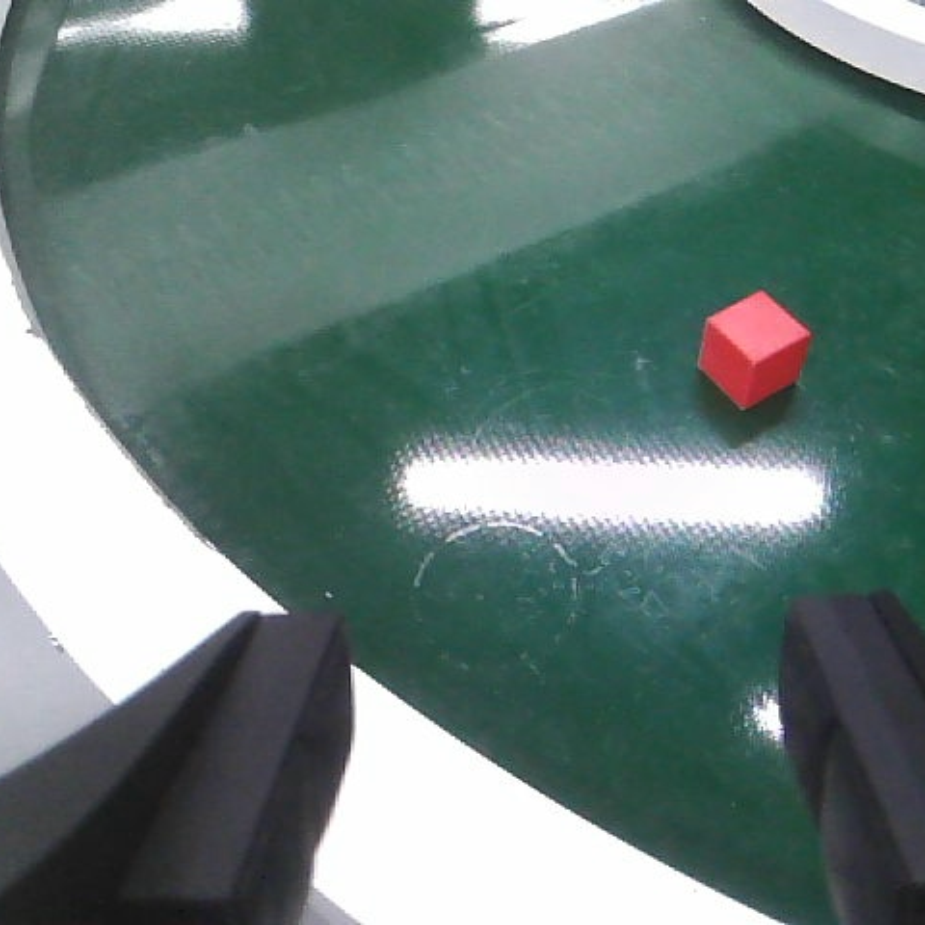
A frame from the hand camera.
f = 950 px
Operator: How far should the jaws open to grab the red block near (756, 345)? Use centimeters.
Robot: 5.1 centimeters
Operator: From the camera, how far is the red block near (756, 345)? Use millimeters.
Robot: 433 millimeters
